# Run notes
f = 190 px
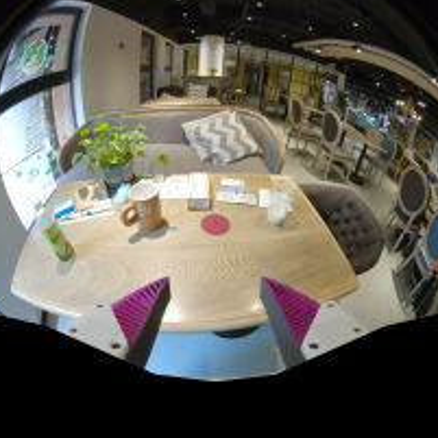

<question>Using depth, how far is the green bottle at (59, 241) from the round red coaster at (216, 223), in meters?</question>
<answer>0.486 m</answer>
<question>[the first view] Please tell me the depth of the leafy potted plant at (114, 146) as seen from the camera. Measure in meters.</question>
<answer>0.552 m</answer>
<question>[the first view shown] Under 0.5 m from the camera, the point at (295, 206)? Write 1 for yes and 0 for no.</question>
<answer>0</answer>
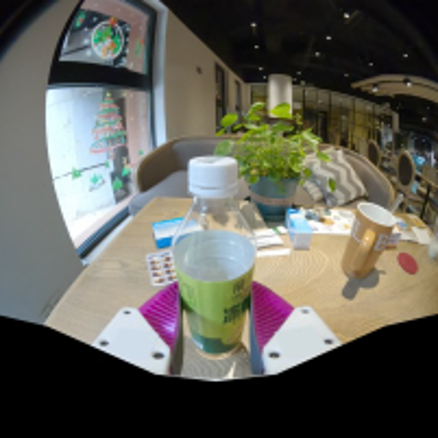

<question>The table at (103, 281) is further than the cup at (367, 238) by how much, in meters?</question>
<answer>0.072 m</answer>
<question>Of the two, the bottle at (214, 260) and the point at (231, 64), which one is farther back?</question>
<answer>The point at (231, 64)</answer>
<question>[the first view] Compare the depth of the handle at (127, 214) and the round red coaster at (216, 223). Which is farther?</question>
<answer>The round red coaster</answer>
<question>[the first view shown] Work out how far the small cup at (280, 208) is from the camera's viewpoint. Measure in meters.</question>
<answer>0.582 m</answer>
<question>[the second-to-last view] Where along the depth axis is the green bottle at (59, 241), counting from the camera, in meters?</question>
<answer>0.378 m</answer>
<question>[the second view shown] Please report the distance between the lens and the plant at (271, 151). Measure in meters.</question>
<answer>0.397 m</answer>
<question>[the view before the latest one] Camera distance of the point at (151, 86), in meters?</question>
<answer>3.499 m</answer>
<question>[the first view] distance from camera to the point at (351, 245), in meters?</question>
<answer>0.813 m</answer>
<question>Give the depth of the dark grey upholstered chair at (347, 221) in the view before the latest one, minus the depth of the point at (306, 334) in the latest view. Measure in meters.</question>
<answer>0.813 m</answer>
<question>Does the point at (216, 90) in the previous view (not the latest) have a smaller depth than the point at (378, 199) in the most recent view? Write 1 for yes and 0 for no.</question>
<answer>0</answer>
